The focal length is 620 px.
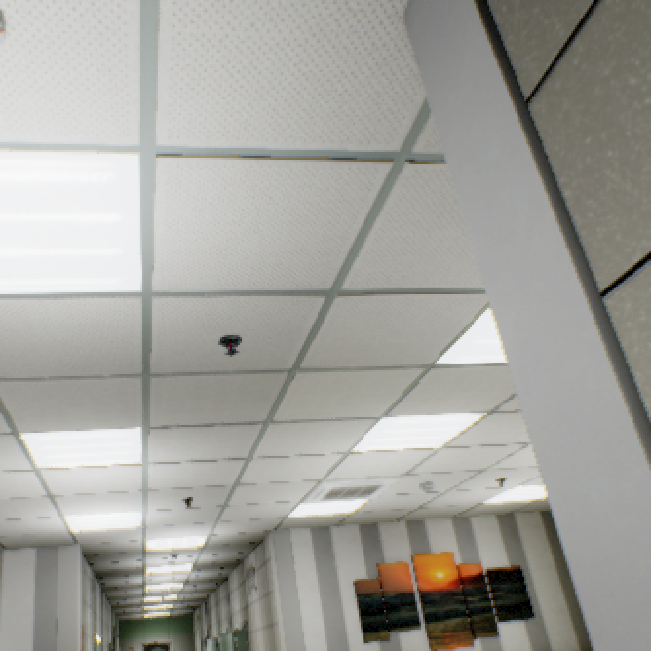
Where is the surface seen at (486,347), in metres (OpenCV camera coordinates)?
(1.05, 0.18, 4.44)

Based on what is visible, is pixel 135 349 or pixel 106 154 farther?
pixel 135 349

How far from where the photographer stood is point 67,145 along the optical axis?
2.22 m

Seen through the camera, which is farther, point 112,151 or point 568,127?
point 112,151

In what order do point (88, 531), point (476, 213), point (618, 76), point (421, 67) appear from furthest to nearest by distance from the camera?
1. point (88, 531)
2. point (421, 67)
3. point (476, 213)
4. point (618, 76)

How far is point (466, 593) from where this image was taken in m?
9.87

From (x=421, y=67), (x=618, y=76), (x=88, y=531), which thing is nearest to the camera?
(x=618, y=76)

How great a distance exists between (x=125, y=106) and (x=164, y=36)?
0.98 ft

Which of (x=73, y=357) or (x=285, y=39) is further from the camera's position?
(x=73, y=357)

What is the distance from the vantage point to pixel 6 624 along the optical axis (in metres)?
7.87

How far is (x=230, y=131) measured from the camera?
91.1 inches

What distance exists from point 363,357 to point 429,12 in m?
2.61

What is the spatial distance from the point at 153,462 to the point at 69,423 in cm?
136

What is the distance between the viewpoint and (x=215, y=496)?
7097mm

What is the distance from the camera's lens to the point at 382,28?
2086 mm

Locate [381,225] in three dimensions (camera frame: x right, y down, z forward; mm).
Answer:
(228, -446, 2991)

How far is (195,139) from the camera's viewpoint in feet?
7.58

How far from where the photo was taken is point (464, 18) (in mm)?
1715

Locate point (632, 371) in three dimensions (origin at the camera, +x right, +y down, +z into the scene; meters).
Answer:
(0.54, 0.09, 1.21)

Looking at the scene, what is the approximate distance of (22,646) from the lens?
7797 millimetres

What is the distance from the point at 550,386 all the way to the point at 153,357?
2846mm

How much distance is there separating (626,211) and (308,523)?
881cm

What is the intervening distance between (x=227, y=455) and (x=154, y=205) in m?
3.63
